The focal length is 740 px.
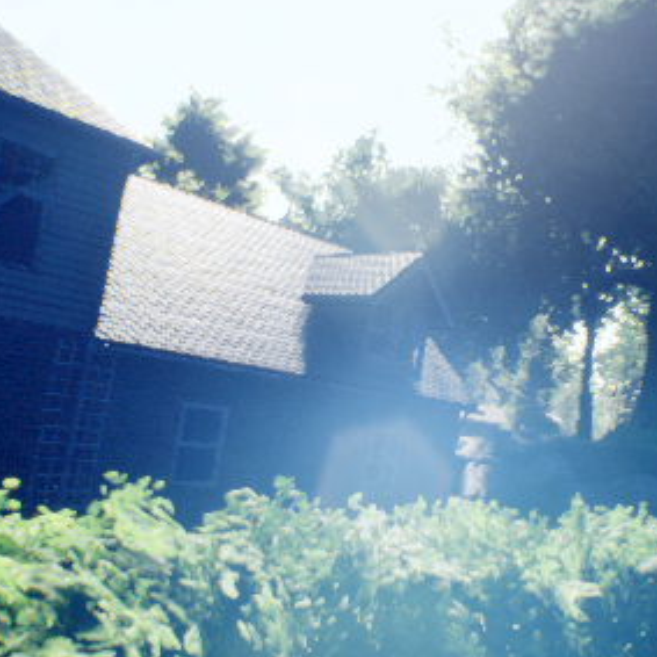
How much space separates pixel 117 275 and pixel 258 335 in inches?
123

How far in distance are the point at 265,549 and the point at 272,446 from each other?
11518 millimetres

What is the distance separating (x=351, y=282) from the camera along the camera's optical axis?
18295 millimetres

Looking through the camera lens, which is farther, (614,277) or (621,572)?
(614,277)

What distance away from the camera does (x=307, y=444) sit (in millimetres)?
16416

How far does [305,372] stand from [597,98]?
2924 cm

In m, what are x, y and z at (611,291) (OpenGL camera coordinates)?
(20.05, 2.62, -50.60)

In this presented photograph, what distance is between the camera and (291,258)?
20.5 metres

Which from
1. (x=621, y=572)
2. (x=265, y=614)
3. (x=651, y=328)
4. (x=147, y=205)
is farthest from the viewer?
(x=651, y=328)

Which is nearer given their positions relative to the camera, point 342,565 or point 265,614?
point 265,614

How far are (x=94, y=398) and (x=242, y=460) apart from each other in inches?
134

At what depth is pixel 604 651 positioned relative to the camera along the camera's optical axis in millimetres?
6050

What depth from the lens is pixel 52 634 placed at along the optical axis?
3264 mm

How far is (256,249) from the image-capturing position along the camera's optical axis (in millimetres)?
19695

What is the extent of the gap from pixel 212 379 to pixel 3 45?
697cm

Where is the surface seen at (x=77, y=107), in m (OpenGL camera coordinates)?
(-4.23, 3.79, -13.17)

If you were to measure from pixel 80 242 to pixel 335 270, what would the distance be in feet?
25.7

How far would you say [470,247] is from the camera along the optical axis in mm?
61764

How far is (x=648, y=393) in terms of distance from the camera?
4316 centimetres

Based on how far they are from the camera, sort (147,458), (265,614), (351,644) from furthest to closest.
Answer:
(147,458) > (351,644) > (265,614)

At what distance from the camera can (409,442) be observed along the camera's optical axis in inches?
727

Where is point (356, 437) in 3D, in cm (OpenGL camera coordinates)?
(72, -254, -1732)

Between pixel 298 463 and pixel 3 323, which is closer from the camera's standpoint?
pixel 3 323
